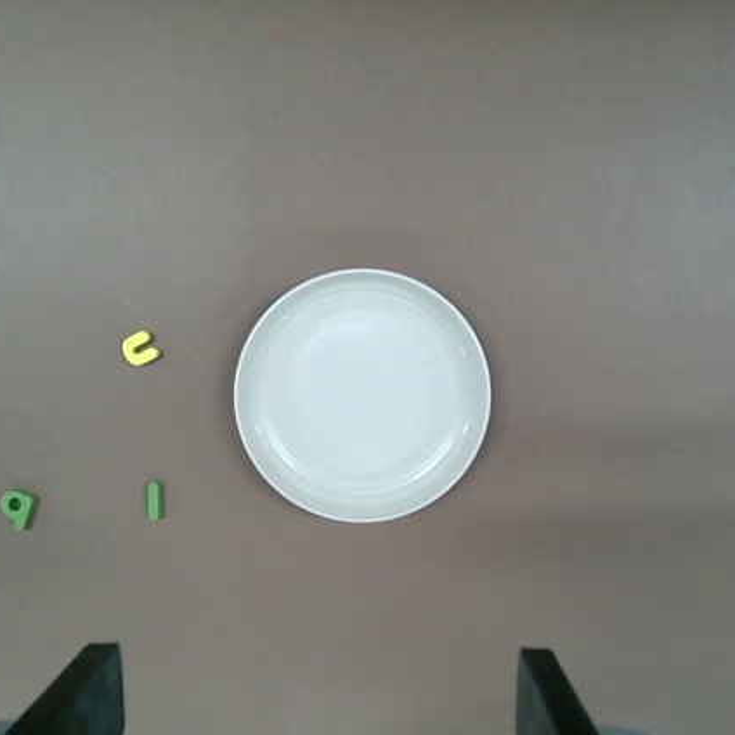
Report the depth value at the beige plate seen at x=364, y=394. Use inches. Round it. 21 inches
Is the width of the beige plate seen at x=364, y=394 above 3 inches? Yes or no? yes
